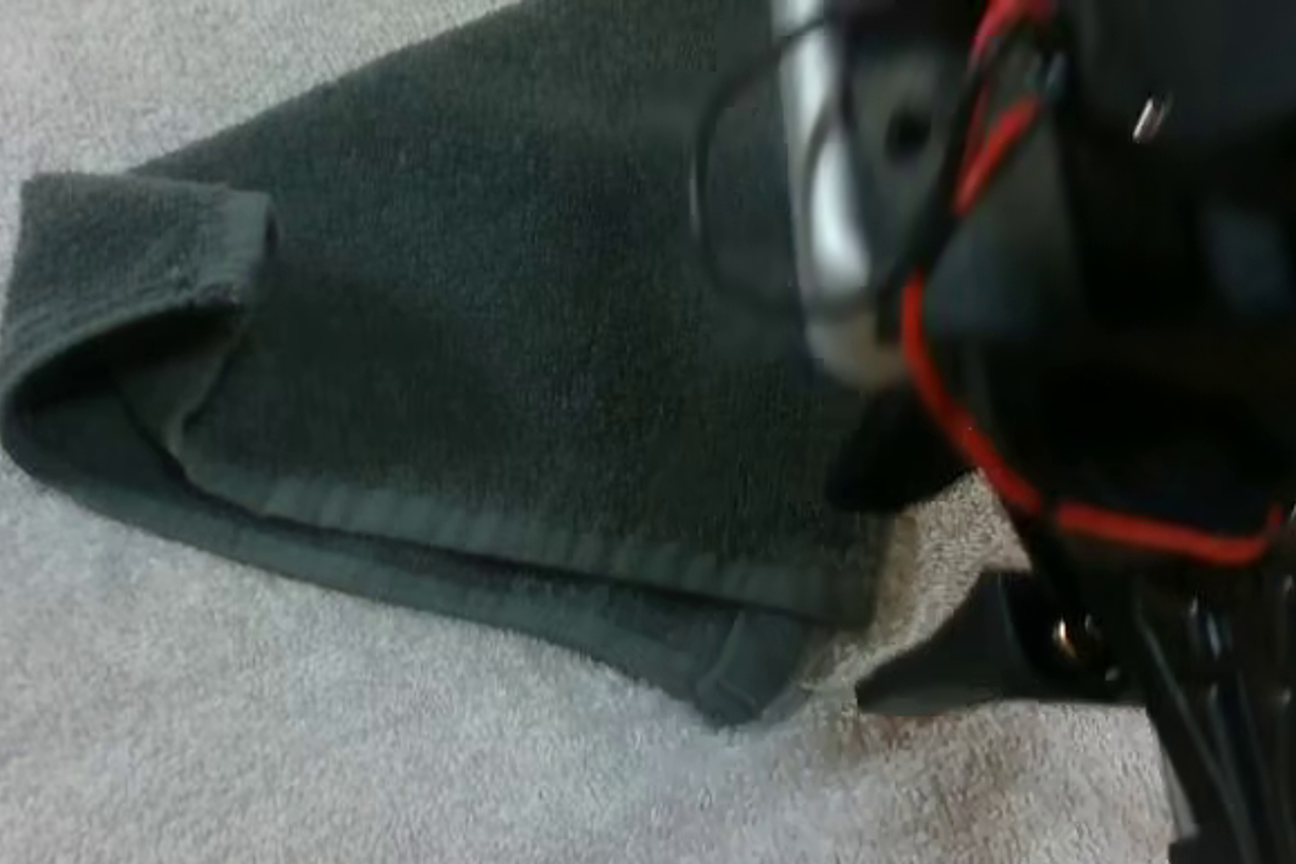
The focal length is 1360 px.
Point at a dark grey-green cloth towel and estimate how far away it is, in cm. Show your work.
Pixel: (392, 341)
Edges: (65, 490), (779, 329)
Size in pixels = √((779 - 65)² + (490 - 329)²) = 732 px
True size ≈ 17.8 cm
Depth = focal length · true size / size in pixels = 1360 · 17.8 / 732 = 33.1 cm
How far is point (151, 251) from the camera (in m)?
0.330
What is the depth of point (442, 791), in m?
0.314
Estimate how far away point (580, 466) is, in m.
0.336
